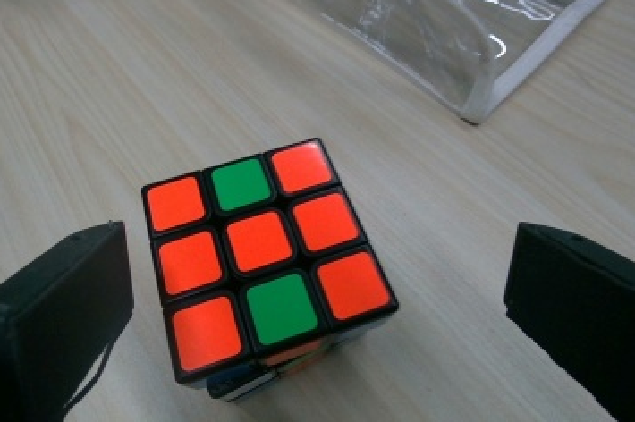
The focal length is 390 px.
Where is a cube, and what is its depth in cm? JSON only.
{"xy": [267, 261], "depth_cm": 10.2}
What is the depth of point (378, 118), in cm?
19.5
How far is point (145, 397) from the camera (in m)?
0.14
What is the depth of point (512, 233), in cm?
16.4
